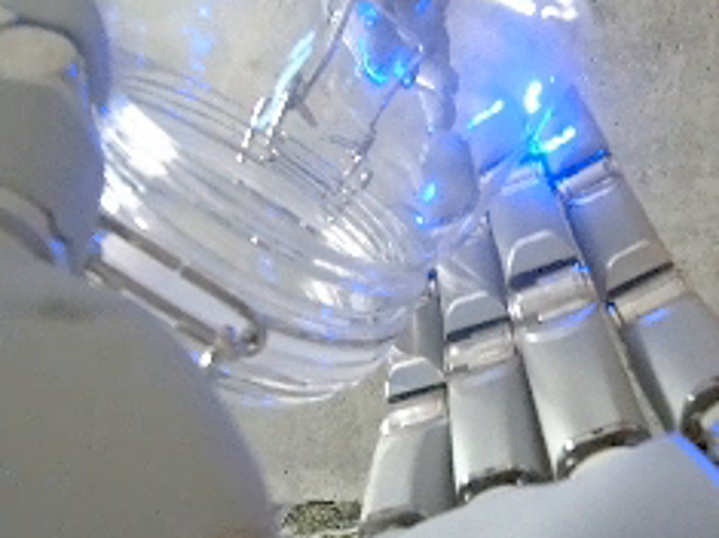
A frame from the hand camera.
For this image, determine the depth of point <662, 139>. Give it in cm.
~85.0 centimetres.
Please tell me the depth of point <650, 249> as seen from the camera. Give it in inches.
~4.4 inches.
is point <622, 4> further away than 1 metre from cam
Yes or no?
No.
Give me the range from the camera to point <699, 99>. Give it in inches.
~32.2 inches.
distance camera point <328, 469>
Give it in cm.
~111.7 centimetres.
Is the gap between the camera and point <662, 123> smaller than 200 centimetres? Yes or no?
Yes.
